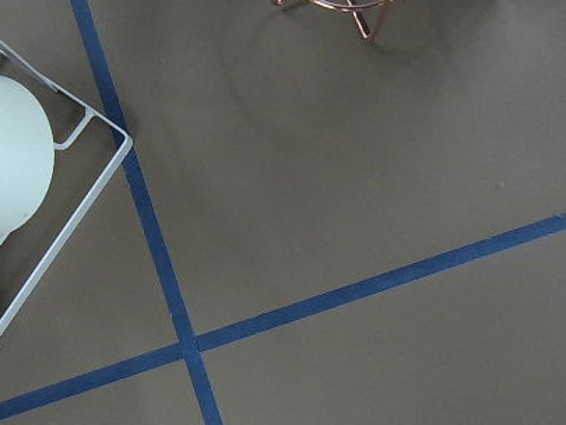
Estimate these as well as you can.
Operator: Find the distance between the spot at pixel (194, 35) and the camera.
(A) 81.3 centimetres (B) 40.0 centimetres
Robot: B
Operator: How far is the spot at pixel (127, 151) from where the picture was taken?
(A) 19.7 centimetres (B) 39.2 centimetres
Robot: B
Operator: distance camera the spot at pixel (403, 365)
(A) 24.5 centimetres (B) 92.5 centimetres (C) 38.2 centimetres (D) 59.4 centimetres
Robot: C
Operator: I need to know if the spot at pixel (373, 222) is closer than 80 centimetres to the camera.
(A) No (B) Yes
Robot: B
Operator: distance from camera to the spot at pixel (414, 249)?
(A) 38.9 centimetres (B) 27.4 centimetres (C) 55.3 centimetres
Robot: A
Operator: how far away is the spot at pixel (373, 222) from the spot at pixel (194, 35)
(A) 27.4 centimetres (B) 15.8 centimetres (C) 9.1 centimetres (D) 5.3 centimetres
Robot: B
